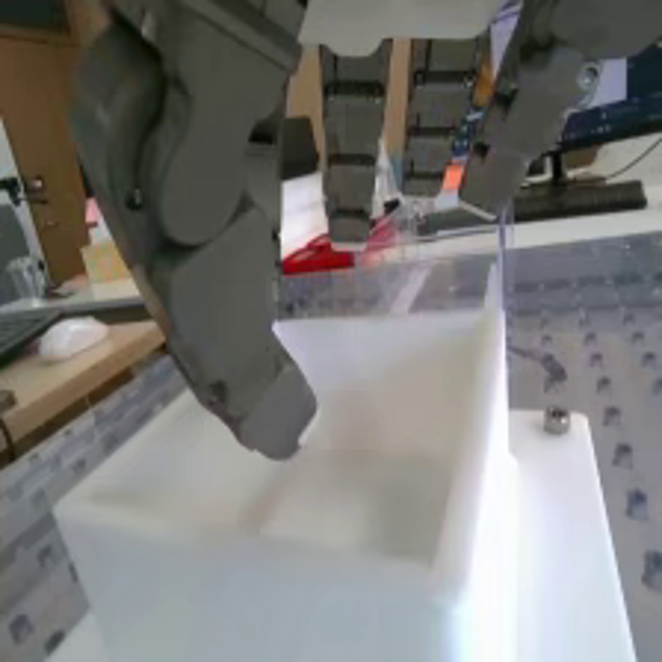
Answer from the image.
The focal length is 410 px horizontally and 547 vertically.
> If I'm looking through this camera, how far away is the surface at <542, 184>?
roughly 103.9 centimetres
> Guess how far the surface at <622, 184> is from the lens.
roughly 83.4 centimetres
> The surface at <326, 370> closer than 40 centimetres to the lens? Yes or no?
yes
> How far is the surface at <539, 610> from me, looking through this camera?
roughly 11.6 centimetres
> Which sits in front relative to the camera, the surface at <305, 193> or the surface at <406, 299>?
the surface at <406, 299>
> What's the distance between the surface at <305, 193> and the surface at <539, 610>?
roughly 131.1 centimetres
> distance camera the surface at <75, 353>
roughly 62.2 centimetres
